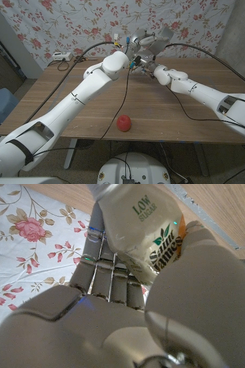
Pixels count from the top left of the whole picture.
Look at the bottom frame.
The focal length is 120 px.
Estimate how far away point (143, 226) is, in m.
0.09
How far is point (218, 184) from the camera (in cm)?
17.6
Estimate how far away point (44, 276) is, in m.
0.34
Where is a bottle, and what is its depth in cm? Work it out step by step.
Pixel: (139, 222)
Opposite edges: (106, 233), (178, 206)
Size in pixels = sqrt((178 - 106)^2 + (233 - 206)^2) = 77 px
Physical size: about 5.7 cm
Depth = focal length * physical size / size in pixels = 120 * 5.7 / 77 = 8.9 cm
